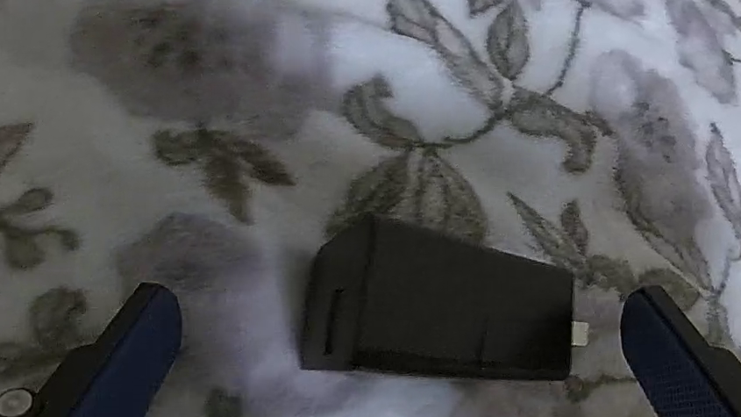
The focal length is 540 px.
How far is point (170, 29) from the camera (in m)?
0.137
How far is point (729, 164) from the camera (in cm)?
20.5
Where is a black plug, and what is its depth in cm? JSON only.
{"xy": [402, 297], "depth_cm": 9.5}
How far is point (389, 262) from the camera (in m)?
0.096
